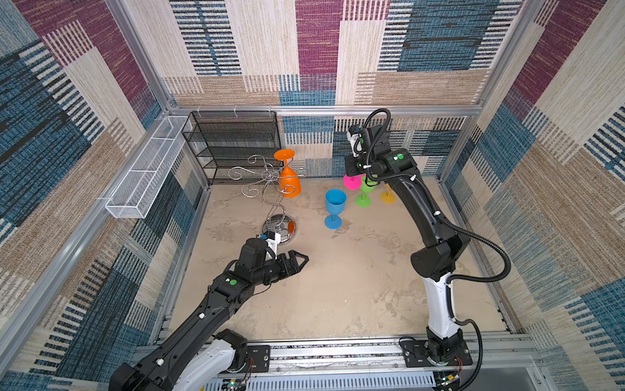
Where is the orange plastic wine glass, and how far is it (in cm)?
(290, 184), 93.6 cm
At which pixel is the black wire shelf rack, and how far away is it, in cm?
(229, 147), 112.2 cm
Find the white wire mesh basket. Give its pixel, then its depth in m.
(136, 195), 0.718 m
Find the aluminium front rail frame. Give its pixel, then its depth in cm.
(369, 366), 73.7 cm
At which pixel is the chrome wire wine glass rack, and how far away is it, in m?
(271, 178), 0.797 m
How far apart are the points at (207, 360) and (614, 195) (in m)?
0.99
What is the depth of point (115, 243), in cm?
69.8
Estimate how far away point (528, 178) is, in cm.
77.6
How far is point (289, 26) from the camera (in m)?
0.76
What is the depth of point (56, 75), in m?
0.55
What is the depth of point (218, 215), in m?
1.10
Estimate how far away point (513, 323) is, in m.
0.85
